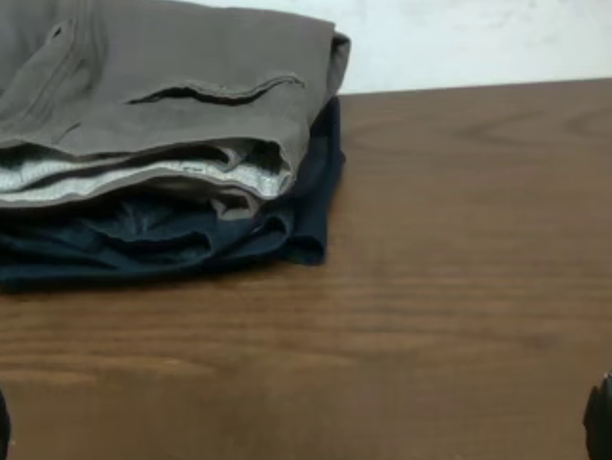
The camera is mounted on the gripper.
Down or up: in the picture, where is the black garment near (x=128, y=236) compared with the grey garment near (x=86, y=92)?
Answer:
down
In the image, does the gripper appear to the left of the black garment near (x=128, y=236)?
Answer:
No
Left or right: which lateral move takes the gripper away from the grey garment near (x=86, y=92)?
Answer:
right
